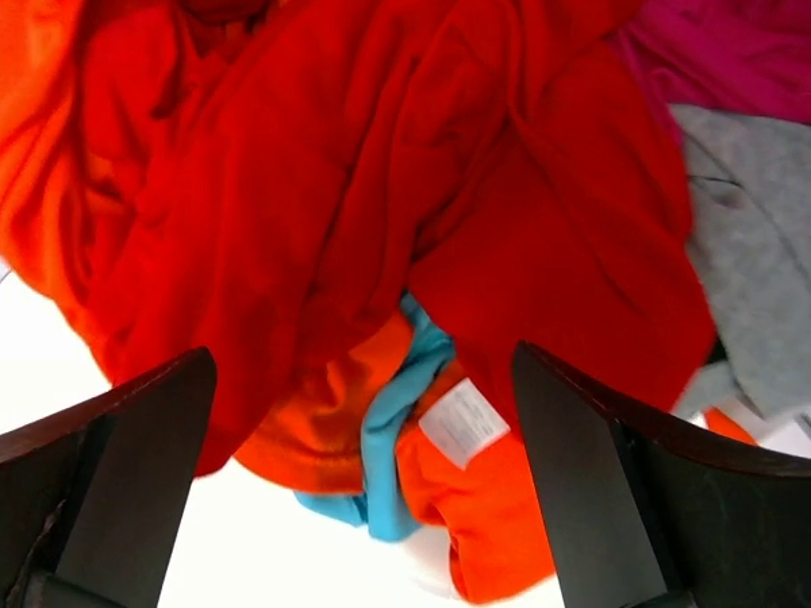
Which half of the photo could be discarded by mistake without losing the part of the grey shirt at (757, 258), left or right?
Left.
Want the grey shirt at (757, 258) farther from the image centre? Push it from which side, left or right?
Left.
Which side, left or right, should the arm veer to deliberately nudge the magenta shirt at (744, 29)?
Right.
Assuming x increases rightward, does the magenta shirt at (744, 29) have a smaller x-coordinate than the image's centre pixel?
No.
